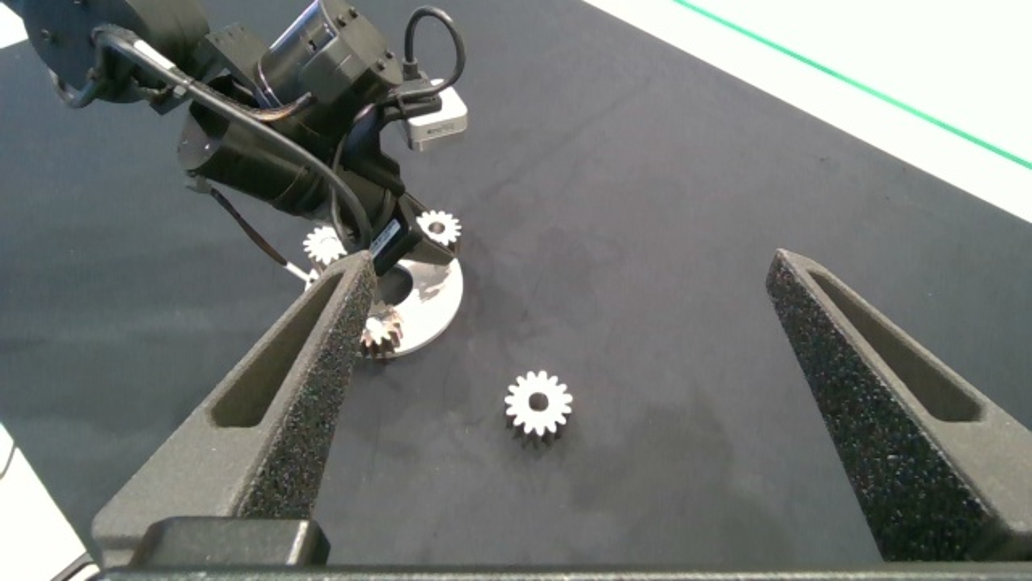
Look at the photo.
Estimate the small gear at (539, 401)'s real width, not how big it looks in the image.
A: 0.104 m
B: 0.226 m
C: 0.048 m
C
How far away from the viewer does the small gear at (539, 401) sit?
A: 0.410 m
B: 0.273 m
A
